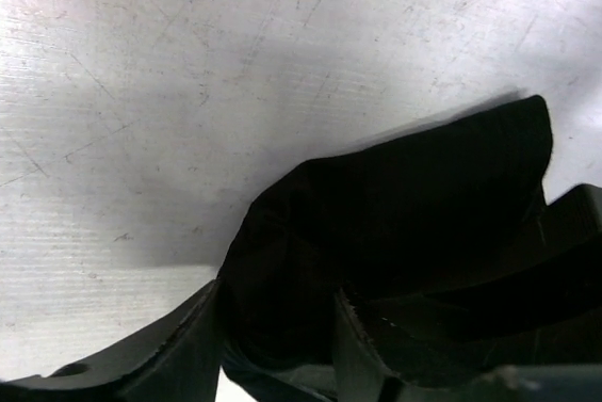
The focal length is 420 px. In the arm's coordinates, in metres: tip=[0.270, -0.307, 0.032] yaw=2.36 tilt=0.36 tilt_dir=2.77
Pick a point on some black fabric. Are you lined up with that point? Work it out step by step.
Black fabric: at (374, 219)
Spot straight below the gripper: (278, 285)
Error right in the image ≈ 0.040 m
Error up in the image ≈ 0.014 m
Image right, in the arm's axes = (cos(yaw), sin(yaw)) = (cos(2.36), sin(2.36)) = (-0.710, 0.704)
Image up, in the arm's axes = (-sin(yaw), cos(yaw)) = (-0.704, -0.710)
Move = error right * image right + error up * image up = 0.040 * (-0.710, 0.704) + 0.014 * (-0.704, -0.710) = (-0.038, 0.018) m
New position = tip + move = (0.270, -0.307) + (-0.038, 0.018) = (0.232, -0.289) m
Distance to move = sqrt((-0.038)^2 + 0.018^2) = 0.042 m
Lined up (within 0.02 m)? 0.042 >= 0.02, so no
